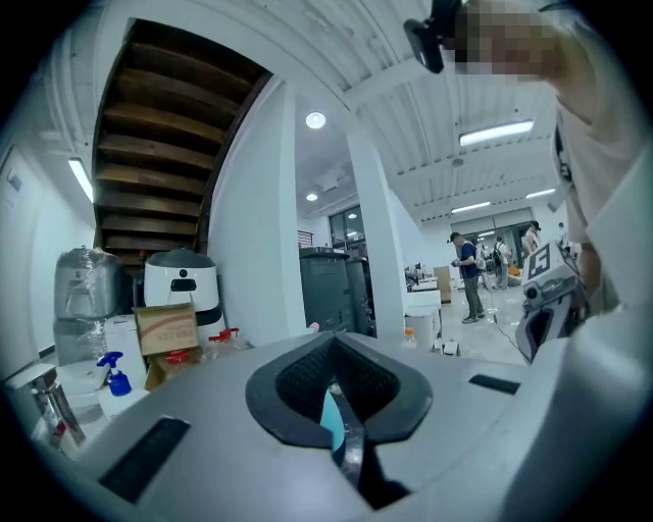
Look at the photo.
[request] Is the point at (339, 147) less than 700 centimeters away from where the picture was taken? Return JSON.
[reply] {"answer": true}
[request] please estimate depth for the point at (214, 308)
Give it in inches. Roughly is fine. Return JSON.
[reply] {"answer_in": 35}
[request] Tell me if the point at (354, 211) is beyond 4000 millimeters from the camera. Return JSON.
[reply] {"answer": true}
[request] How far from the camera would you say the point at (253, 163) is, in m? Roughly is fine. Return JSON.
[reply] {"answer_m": 0.89}
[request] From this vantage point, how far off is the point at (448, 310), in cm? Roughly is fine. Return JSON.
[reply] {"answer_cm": 284}
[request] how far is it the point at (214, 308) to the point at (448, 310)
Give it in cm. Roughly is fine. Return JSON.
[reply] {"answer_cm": 403}
